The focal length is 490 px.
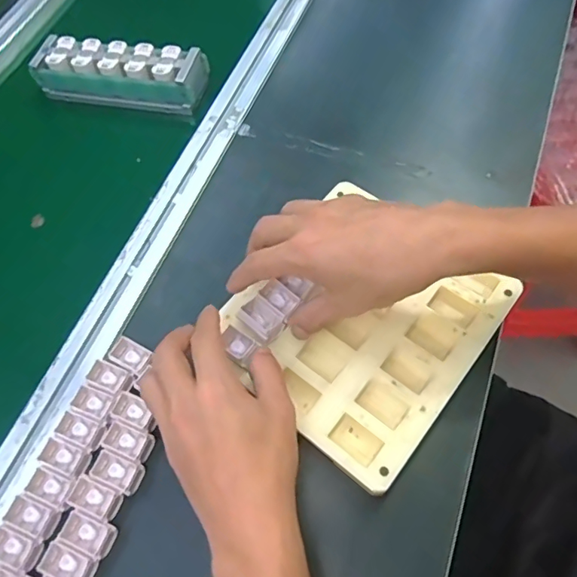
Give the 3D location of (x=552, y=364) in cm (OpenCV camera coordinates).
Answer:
(57.0, 16.5, 106.0)

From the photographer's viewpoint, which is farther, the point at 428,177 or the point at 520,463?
the point at 428,177

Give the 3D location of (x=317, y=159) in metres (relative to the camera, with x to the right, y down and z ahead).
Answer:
(0.029, -0.129, 0.488)

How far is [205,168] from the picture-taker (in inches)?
19.53

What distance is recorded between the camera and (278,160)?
1.618 ft

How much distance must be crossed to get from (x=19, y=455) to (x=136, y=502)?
0.10 meters

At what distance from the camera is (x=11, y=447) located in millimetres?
380

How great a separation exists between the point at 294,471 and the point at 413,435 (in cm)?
9.9

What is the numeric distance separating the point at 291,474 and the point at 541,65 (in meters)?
0.50

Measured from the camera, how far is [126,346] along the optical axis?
409mm

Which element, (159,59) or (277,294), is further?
(159,59)

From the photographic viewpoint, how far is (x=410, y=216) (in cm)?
30.6

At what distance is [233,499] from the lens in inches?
10.58

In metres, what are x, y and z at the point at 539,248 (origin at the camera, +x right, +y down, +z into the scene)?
(0.150, -0.024, 0.293)

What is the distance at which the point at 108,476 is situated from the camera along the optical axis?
36.0cm

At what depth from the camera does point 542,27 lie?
54.7 centimetres

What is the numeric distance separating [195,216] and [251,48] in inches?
9.51

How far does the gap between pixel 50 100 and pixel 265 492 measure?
1.748 feet

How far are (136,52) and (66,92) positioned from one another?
0.327 feet

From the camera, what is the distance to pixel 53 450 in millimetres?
373

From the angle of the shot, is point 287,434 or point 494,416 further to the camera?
point 494,416

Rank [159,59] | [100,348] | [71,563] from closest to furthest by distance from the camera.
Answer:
[71,563]
[100,348]
[159,59]

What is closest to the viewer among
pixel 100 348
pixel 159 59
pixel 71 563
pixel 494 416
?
pixel 71 563
